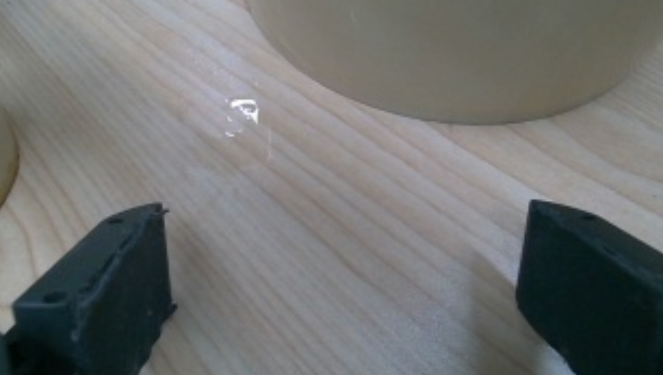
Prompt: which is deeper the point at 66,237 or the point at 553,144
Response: The point at 553,144

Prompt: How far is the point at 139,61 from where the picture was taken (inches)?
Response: 5.3 in

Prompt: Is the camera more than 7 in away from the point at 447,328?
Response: No

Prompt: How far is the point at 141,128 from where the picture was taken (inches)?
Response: 4.8 in

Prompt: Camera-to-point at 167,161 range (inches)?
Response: 4.6 in

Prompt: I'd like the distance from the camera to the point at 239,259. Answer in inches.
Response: 4.2 in

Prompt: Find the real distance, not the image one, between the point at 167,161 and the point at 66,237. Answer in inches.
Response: 1.2 in

